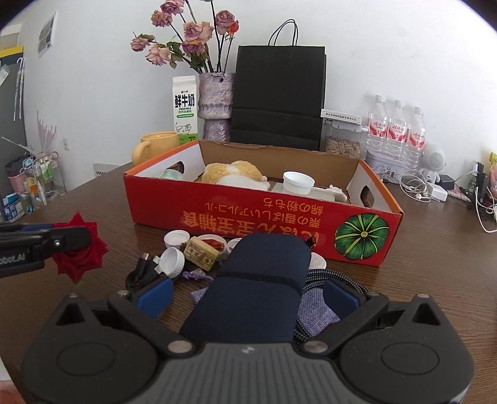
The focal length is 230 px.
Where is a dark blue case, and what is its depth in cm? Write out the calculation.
Pixel: (258, 289)
Opposite edges: (212, 282), (300, 302)
Size in the image = √((300 − 212)² + (302 − 282)²) = 90 px
Physical size ≈ 6.6 cm
Distance from the camera = focal length × physical size ÷ size in the image = 230 × 6.6 ÷ 90 = 16.9 cm
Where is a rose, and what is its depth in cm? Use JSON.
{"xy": [81, 252], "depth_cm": 15.3}
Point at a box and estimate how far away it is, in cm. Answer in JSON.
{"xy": [280, 218], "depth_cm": 23.4}
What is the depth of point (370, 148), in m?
0.56
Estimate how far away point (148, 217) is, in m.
0.28
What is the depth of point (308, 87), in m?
0.50
